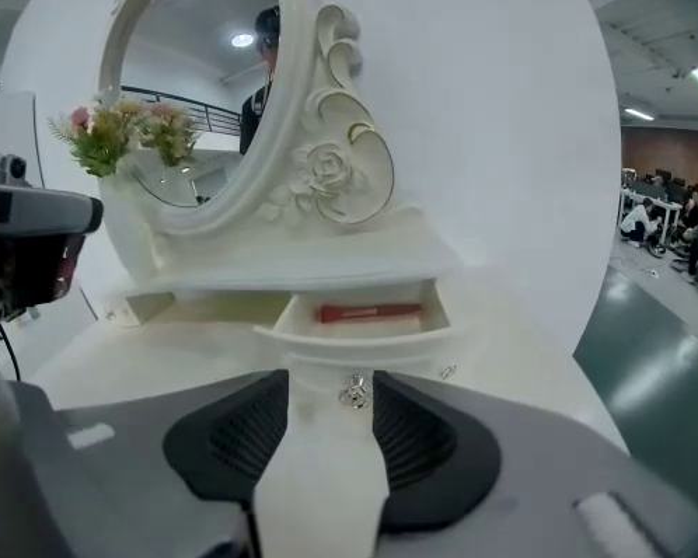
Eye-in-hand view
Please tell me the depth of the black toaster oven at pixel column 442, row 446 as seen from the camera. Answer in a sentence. I can't answer that: there isn't a black toaster oven in the photo.
